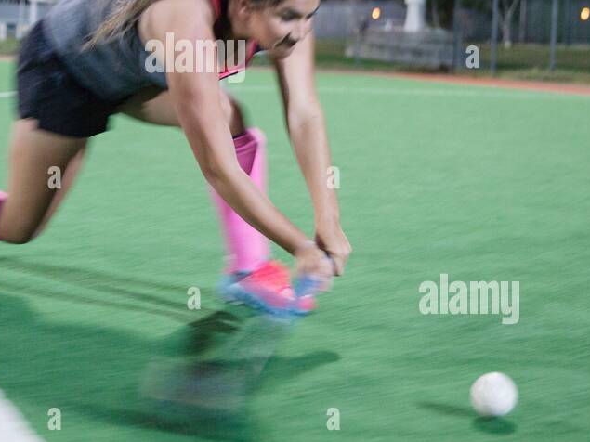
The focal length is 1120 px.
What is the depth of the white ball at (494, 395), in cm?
302.3
